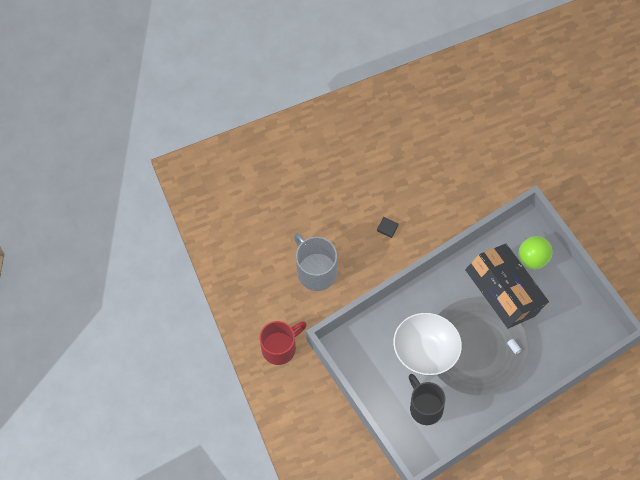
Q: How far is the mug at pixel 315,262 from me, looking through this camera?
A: 4.12 meters.
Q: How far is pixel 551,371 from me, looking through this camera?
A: 4.03 meters.
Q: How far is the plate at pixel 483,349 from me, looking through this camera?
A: 4.04 meters.
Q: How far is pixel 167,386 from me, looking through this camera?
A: 4.69 meters.
